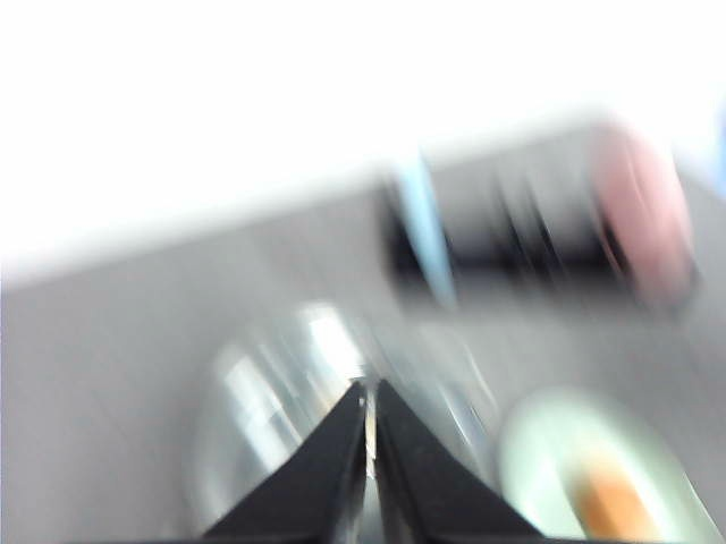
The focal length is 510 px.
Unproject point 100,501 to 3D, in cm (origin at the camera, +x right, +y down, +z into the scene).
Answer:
(-28.3, 23.5, 52.8)

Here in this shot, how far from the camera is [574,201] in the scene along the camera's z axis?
0.926m

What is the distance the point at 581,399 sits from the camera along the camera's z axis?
0.649 metres

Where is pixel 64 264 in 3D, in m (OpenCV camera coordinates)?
(-0.460, -0.010, 0.760)

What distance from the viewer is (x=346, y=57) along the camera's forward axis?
774 millimetres

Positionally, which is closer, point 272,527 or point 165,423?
point 272,527

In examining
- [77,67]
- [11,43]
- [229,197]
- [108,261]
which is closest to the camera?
[11,43]

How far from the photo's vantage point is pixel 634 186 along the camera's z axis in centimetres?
66.2

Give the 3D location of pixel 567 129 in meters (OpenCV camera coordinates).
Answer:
(0.402, -0.299, 1.094)

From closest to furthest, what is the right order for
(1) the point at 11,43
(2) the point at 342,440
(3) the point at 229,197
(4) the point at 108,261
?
1. (2) the point at 342,440
2. (1) the point at 11,43
3. (4) the point at 108,261
4. (3) the point at 229,197

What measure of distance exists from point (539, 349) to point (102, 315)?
594mm

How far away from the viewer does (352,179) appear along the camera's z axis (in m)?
0.939

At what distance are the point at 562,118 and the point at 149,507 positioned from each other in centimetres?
103.9

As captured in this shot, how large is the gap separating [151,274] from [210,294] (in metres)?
0.099

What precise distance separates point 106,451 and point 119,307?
21.5 centimetres

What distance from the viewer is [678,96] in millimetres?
1118

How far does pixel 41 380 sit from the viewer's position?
2.058 feet

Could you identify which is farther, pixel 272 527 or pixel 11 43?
pixel 11 43

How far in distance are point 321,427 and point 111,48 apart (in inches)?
26.29

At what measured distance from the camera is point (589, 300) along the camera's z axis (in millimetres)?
764

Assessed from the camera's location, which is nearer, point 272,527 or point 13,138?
point 272,527

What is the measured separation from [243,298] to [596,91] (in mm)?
853

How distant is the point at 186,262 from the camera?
2.552ft
